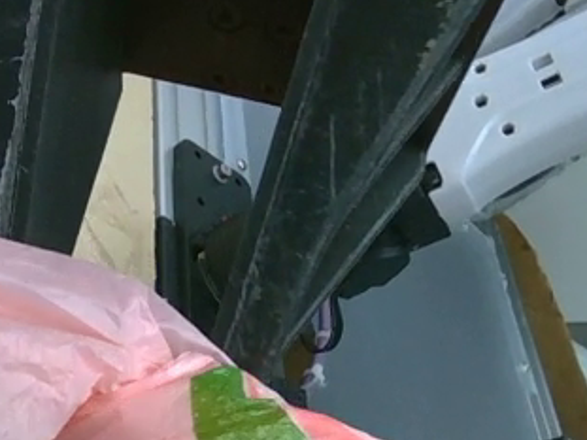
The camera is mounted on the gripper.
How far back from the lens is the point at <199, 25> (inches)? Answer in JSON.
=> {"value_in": 5.7}
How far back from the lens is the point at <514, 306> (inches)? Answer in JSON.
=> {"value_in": 38.3}
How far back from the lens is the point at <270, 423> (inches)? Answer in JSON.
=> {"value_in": 3.8}
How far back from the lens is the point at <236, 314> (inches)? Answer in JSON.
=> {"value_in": 4.0}
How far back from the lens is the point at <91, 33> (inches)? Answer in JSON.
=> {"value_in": 4.6}
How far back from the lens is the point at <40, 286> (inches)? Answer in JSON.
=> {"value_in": 4.0}
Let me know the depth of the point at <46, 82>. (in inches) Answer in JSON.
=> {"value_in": 3.8}
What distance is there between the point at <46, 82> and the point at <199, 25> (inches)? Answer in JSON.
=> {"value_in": 2.1}
